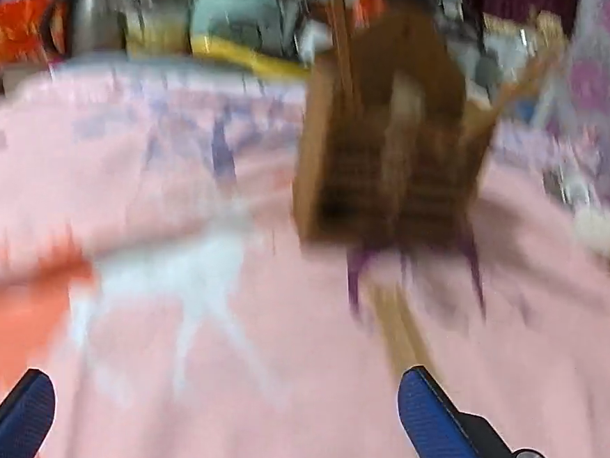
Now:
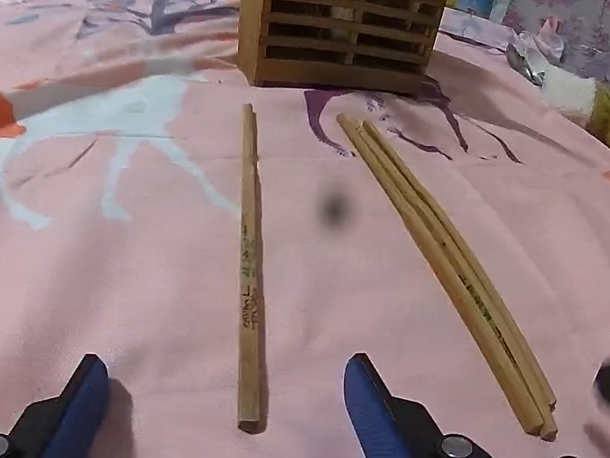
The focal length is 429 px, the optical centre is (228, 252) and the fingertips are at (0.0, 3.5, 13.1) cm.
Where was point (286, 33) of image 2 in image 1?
[337, 194]
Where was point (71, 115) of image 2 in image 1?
[143, 274]
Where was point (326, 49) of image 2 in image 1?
[372, 207]
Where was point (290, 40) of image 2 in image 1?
[339, 200]
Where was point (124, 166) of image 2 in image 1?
[191, 339]
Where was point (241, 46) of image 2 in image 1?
[295, 205]
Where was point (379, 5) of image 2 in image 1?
[423, 167]
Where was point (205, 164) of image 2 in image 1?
[259, 343]
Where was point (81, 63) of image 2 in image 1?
[149, 205]
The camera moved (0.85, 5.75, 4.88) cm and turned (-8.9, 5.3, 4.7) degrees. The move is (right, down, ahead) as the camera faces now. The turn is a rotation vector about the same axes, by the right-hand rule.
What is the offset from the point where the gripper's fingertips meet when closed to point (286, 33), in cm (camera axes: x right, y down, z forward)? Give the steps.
In image 1: (337, 194)
Lens distortion: too large to triangulate
Estimated depth: about 26.2 cm
Right of the camera: about 4.0 cm
Down from the camera: about -14.8 cm
Offset = (right, down, depth) - fingertips = (4.0, -14.8, 26.2) - (0.0, 3.5, 13.1) = (4.0, -18.3, 13.1) cm
If I closed now, would that point be between the fingertips? no
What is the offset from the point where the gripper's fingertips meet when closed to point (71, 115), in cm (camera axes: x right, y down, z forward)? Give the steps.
In image 1: (143, 274)
Lens distortion: too large to triangulate
Estimated depth: about 23.3 cm
Right of the camera: about -9.3 cm
Down from the camera: about -8.1 cm
Offset = (right, down, depth) - fingertips = (-9.3, -8.1, 23.3) - (0.0, 3.5, 13.1) = (-9.3, -11.6, 10.2) cm
If I closed now, would that point be between the fingertips? no
